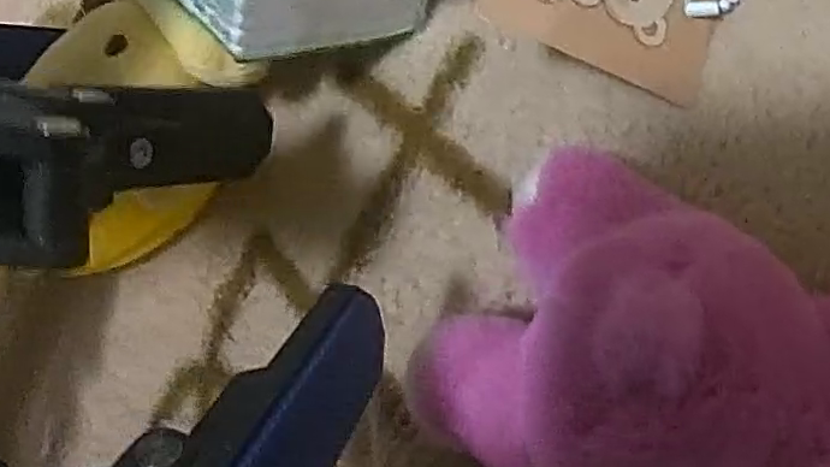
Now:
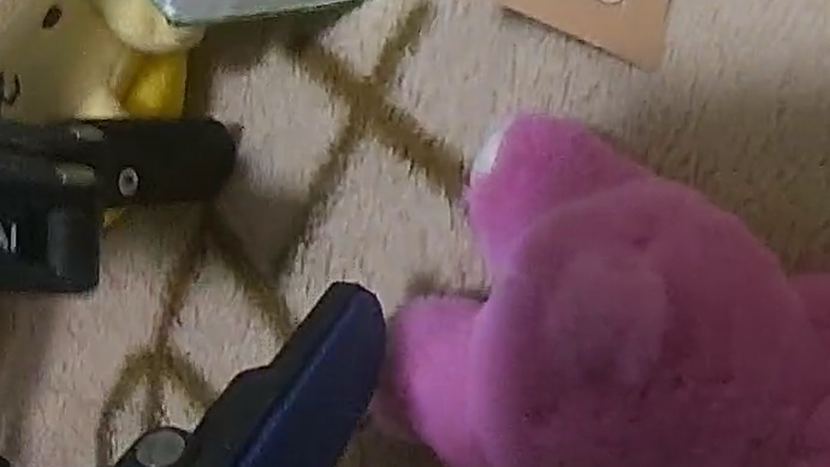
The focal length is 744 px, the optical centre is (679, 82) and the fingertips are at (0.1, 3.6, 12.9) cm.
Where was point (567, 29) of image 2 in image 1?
[609, 69]
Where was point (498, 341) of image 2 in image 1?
[544, 358]
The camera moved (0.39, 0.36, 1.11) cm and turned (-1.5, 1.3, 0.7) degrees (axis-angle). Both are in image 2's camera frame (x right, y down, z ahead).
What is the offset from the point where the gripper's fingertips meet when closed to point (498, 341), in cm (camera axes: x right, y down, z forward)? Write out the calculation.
In image 1: (544, 358)
Lens distortion: too large to triangulate
Depth by eye ≈ 9.0 cm
Right of the camera ≈ -2.3 cm
Down from the camera ≈ 3.3 cm
From the fingertips = (right, down, depth) - fingertips = (-2.3, 3.3, 9.0) - (0.1, 3.6, 12.9) = (-2.4, -0.3, -3.9) cm
Is that point where the fingertips would close? maybe
